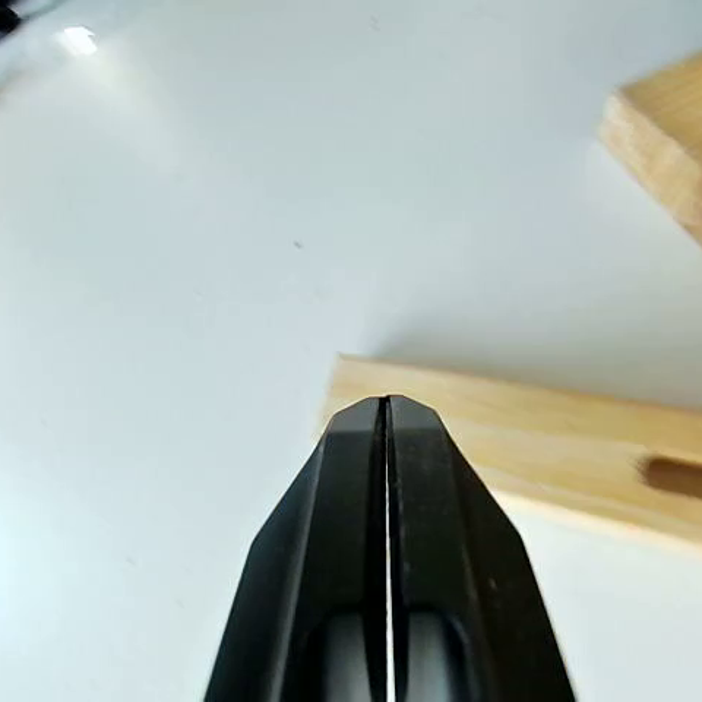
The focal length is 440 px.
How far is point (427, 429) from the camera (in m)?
0.08
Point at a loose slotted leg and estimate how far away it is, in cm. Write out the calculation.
Position in the image: (590, 461)
Edges: (571, 513), (591, 393)
Size in pixels = √((591 - 571)² + (513 - 393)²) = 122 px
Real size ≈ 3.2 cm
Distance = focal length · real size / size in pixels = 440 · 3.2 / 122 = 11.5 cm
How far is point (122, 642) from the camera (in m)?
0.14
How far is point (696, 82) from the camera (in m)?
0.15
